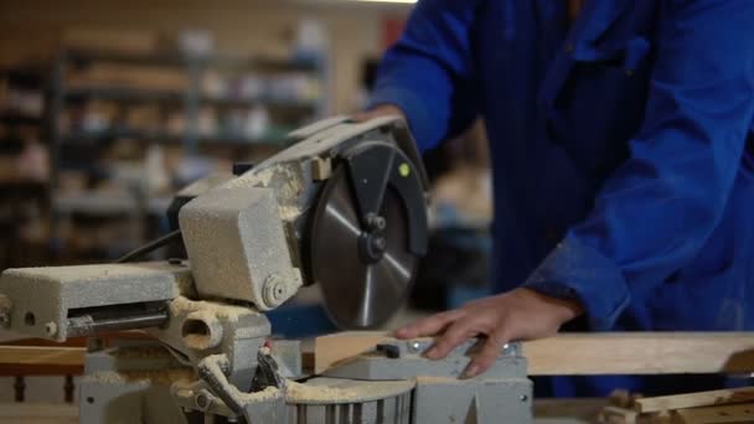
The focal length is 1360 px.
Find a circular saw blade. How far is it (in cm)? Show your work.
Position in the image: (346, 263)
Edge pixels: (337, 169), (373, 326)
Span in the image = sqrt((373 - 337)^2 + (326 - 169)^2) = 161 px
Actual span: about 20.7 cm
Distance = focal length * actual span / span in the image = 1360 * 20.7 / 161 = 174.9 cm
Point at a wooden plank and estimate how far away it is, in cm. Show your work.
Position in the image: (344, 346)
Edge pixels: (314, 357), (387, 332)
Span in the image = sqrt((387 - 314)^2 + (357 - 332)^2) = 77 px
Actual span: about 9.6 cm
Distance = focal length * actual span / span in the image = 1360 * 9.6 / 77 = 169.6 cm
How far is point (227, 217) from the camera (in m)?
1.607
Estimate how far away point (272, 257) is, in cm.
163.0
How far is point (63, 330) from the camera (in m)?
1.586
